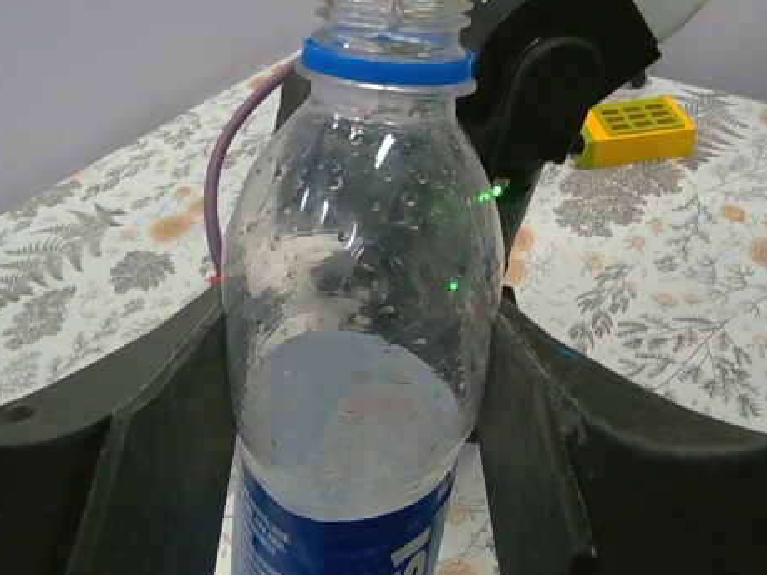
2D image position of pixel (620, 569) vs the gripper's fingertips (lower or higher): lower
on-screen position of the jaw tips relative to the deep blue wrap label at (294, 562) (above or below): above
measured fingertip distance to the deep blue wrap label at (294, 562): 5.6 cm
